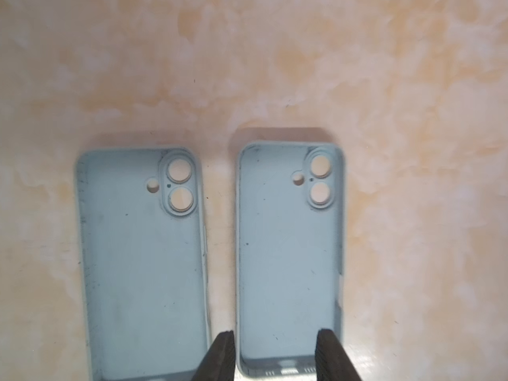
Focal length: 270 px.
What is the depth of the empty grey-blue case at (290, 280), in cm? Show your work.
Physical span ≈ 15.5 cm
Edge pixels: (290, 141), (290, 374)
Span in the image = 374 - 141 = 233 px
Distance = focal length × physical span / span in the image = 270 × 15.5 / 233 = 18.0 cm
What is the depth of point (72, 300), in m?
0.174
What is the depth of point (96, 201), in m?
0.171
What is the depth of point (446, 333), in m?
0.207
